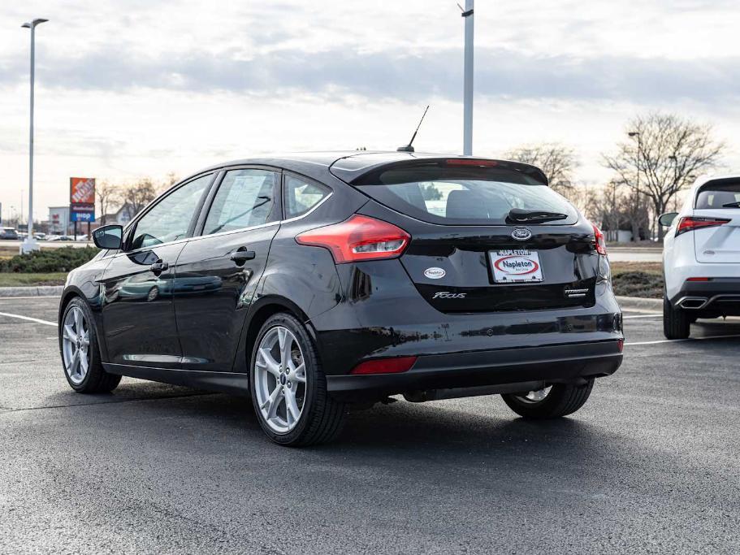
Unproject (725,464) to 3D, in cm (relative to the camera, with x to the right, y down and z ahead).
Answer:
(173, 91, 487)

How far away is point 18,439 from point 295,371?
161 cm

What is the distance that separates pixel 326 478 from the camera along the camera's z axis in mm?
4621

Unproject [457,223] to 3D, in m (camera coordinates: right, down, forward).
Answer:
(0.44, -0.27, 5.03)

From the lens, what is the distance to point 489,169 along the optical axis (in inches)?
216

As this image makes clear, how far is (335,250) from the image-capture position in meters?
4.96

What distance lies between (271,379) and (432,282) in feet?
3.72

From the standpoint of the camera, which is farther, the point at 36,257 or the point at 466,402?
the point at 36,257

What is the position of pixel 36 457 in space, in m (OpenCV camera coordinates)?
(-1.68, 0.90, 5.05)

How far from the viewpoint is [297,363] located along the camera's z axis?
5.24 meters

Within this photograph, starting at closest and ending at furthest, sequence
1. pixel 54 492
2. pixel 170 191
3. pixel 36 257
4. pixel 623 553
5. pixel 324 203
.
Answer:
pixel 623 553 < pixel 54 492 < pixel 324 203 < pixel 170 191 < pixel 36 257

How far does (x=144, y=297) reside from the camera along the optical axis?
21.1 ft

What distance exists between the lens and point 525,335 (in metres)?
5.05

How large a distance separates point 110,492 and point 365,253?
63.7 inches

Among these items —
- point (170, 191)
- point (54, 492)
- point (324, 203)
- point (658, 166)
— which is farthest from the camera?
point (658, 166)

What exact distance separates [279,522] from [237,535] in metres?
0.22

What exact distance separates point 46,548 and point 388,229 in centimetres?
219

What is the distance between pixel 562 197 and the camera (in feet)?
19.5

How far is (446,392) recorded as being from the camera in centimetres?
501

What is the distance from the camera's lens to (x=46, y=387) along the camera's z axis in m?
7.51

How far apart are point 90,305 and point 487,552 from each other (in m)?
4.35

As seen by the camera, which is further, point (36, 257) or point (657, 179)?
point (657, 179)
